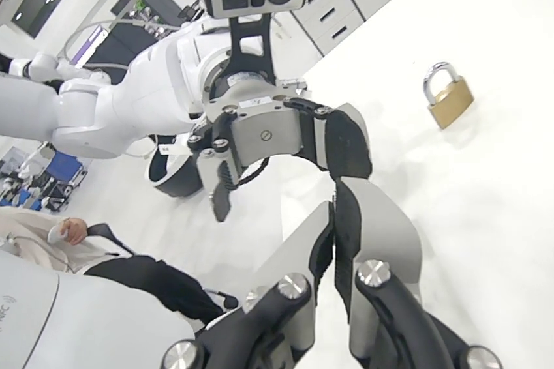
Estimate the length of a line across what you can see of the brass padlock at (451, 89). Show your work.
Physical span: about 3.9 cm
Endpoints: (429, 102), (465, 81)
Span in the image = sqrt((465 - 429)^2 + (102 - 81)^2) = 42 px
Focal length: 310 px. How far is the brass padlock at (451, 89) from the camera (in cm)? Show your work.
Depth = focal length * physical span / span in the image = 310 * 3.9 / 42 = 28.8 cm
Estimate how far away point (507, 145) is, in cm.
26.8
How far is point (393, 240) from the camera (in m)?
0.094
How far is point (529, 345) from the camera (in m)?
0.184
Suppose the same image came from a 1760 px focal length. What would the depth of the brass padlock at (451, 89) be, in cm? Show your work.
Depth = focal length * physical span / span in the image = 1760 * 3.9 / 42 = 163.4 cm
